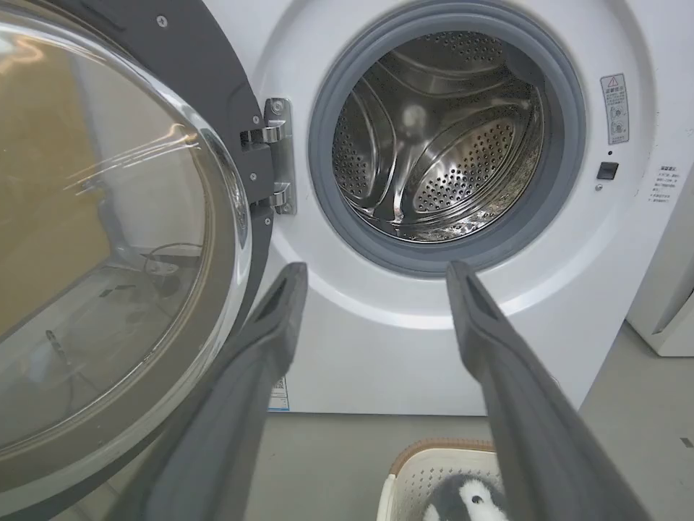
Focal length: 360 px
estimated 3D distance, point x=381, y=86 to point x=391, y=205 (centimeters) = 26.5
which nearer point x=302, y=206 vs point x=391, y=205 = point x=302, y=206
depth of point x=600, y=174 (centimeters) = 40.9
